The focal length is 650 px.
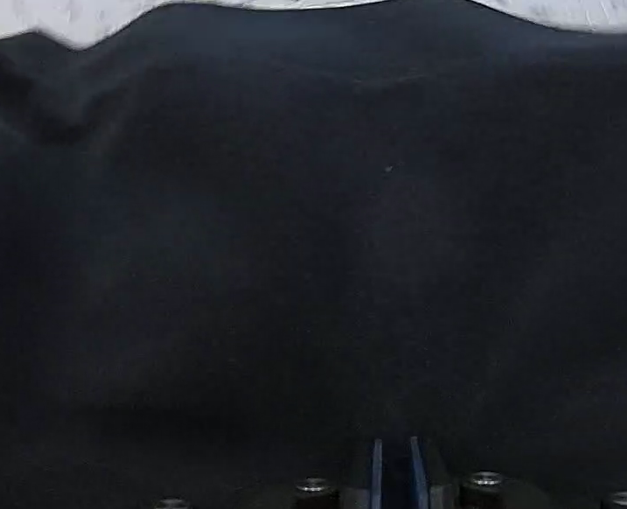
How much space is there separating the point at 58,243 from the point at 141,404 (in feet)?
0.196

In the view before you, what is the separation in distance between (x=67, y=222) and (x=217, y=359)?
2.73 inches

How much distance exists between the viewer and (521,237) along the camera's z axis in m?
0.163

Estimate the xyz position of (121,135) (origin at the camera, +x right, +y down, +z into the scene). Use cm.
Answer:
(-6.3, -3.9, 20.5)

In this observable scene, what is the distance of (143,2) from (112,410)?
0.388 meters

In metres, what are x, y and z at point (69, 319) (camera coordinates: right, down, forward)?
(-0.070, 0.017, 0.176)

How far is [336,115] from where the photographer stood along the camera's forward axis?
193 millimetres

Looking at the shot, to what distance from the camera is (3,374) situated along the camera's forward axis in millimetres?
168

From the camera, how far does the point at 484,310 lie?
15.7 cm

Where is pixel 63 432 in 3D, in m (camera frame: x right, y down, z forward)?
(-0.068, 0.046, 0.161)

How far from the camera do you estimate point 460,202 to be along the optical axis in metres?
0.171

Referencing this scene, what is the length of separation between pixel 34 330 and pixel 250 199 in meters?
0.073

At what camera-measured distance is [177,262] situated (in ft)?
0.581

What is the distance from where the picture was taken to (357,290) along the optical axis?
166 mm

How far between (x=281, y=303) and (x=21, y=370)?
77mm

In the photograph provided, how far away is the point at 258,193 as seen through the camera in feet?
0.603

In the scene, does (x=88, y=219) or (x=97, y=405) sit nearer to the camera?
(x=97, y=405)

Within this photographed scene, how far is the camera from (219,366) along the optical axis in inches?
6.43
